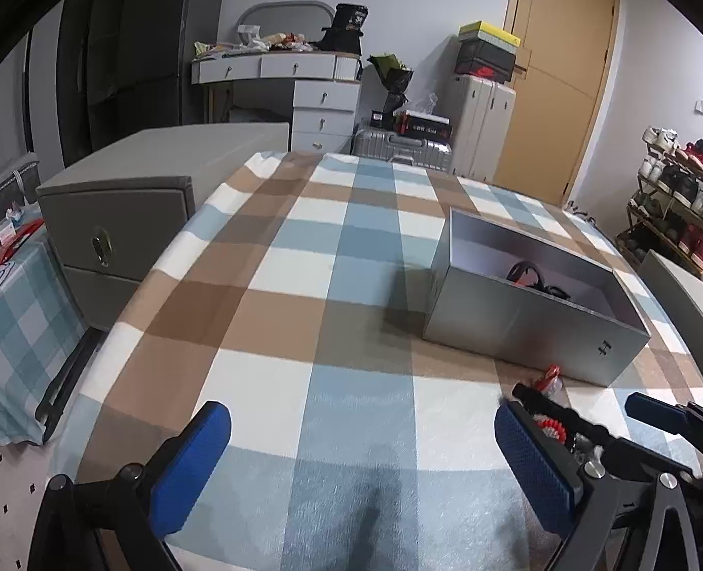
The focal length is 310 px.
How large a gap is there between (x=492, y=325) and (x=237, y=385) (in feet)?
0.544

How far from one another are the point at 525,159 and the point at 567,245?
2.028 metres

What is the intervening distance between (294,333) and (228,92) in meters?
2.199

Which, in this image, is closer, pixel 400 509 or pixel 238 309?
pixel 400 509

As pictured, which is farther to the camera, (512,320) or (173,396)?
(512,320)

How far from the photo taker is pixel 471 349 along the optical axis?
8.22 inches

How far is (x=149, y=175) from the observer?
31.7 centimetres

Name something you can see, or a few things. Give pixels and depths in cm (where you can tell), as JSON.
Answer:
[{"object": "grey cabinet", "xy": [124, 214], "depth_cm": 34.4}, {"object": "bracelet", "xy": [552, 427]}, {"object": "shoe rack", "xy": [687, 199]}]

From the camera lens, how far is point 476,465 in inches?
5.60

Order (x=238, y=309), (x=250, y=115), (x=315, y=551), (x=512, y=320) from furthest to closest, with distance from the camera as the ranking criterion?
(x=250, y=115) > (x=238, y=309) > (x=512, y=320) > (x=315, y=551)

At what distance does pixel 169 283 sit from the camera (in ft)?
0.752

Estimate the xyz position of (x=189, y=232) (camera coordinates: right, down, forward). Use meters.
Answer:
(-0.163, -0.057, 0.282)

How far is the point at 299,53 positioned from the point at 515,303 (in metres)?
1.677

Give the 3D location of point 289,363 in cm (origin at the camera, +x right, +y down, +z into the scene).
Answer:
(-3.9, 4.8, 18.7)

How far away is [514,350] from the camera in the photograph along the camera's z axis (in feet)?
0.651

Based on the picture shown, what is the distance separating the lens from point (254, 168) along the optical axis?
17.11 inches

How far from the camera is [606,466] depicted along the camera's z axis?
9.0cm

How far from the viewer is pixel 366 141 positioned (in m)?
1.365
